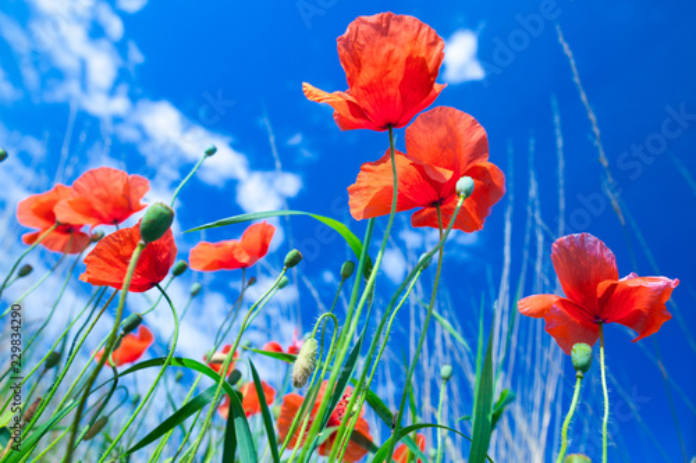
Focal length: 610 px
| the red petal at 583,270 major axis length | 4 centimetres |
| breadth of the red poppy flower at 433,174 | 7 centimetres |
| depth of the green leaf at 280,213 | 26 centimetres |
